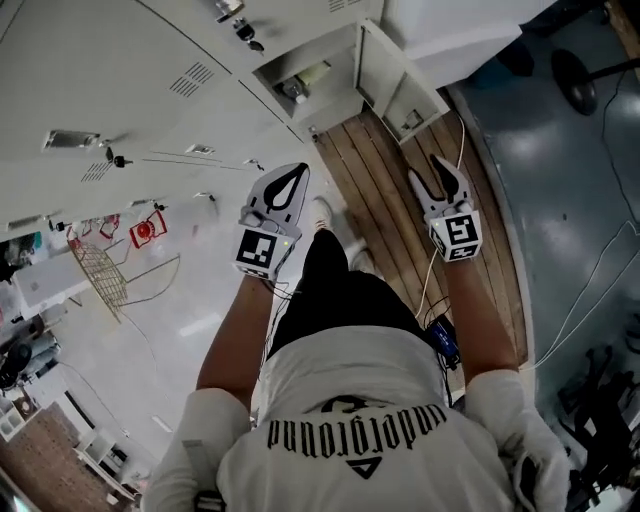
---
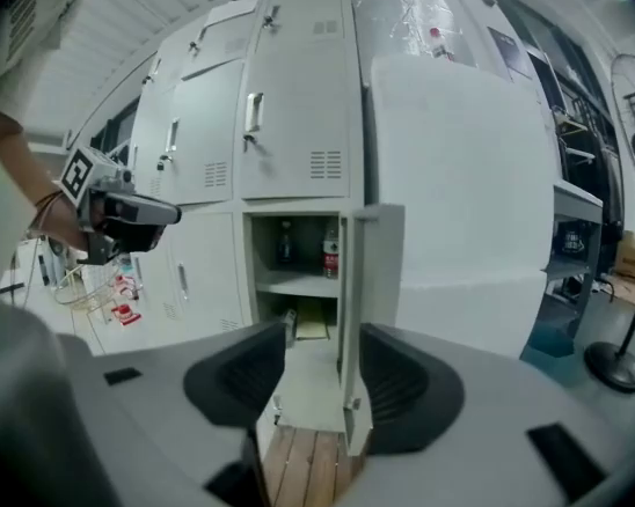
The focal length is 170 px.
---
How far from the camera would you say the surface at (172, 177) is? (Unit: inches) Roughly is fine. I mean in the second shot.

16 in

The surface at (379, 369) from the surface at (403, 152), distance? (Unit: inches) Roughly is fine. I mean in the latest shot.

13 in

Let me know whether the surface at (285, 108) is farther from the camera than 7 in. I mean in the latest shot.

yes

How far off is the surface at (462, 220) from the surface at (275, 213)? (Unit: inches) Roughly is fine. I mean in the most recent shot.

16 in

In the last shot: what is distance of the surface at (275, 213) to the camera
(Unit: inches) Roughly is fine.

16 in

